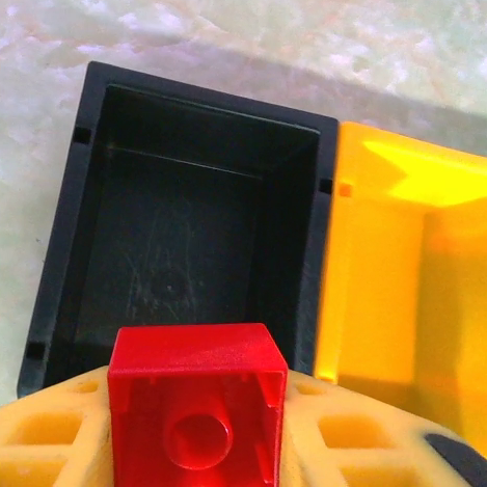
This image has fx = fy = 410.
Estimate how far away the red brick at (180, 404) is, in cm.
7.2
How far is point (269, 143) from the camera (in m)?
0.213
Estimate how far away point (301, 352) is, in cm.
17.8
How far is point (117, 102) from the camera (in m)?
0.191
